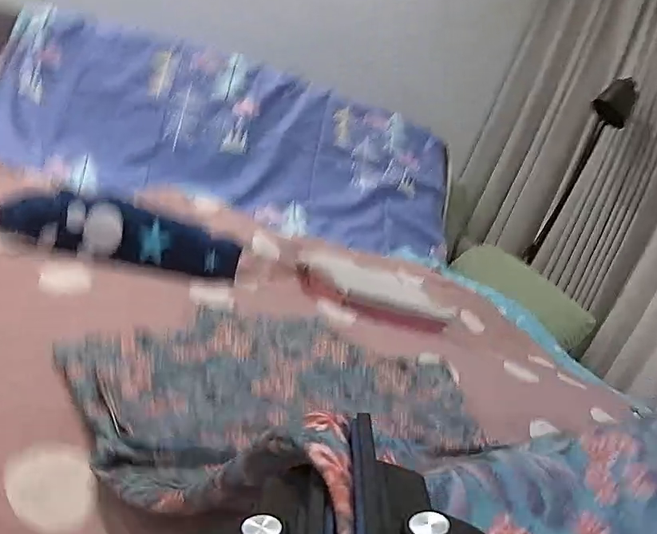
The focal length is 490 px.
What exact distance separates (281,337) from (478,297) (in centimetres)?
77.8

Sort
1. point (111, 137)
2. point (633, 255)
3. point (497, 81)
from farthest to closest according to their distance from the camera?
point (497, 81) → point (633, 255) → point (111, 137)

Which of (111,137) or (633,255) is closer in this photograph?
(111,137)

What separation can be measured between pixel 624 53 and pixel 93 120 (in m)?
1.712

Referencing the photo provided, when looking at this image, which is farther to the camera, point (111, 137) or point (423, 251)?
point (423, 251)

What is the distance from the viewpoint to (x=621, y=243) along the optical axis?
133.3cm

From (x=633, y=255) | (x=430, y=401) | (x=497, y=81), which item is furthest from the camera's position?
(x=497, y=81)

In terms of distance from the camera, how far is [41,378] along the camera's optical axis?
0.362 m

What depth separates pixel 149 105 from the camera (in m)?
1.199

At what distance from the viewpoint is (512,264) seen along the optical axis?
155.3 cm

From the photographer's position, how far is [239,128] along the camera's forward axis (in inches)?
52.14

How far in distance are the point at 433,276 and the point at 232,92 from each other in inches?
29.50

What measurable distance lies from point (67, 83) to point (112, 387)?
106.2 cm

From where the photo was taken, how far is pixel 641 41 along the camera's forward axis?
134.9 cm

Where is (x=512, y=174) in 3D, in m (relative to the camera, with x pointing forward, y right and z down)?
(1.806, 0.711, -0.370)

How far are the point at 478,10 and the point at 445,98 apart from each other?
406 millimetres

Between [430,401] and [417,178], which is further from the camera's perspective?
[417,178]

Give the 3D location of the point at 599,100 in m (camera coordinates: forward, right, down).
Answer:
(1.263, 0.802, -0.518)

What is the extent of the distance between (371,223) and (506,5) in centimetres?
117.0

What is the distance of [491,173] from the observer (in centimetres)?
189.9

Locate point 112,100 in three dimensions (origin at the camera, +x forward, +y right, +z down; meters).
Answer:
(1.150, -0.560, -0.440)

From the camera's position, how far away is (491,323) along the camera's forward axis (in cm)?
111.1

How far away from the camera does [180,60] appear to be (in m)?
1.241
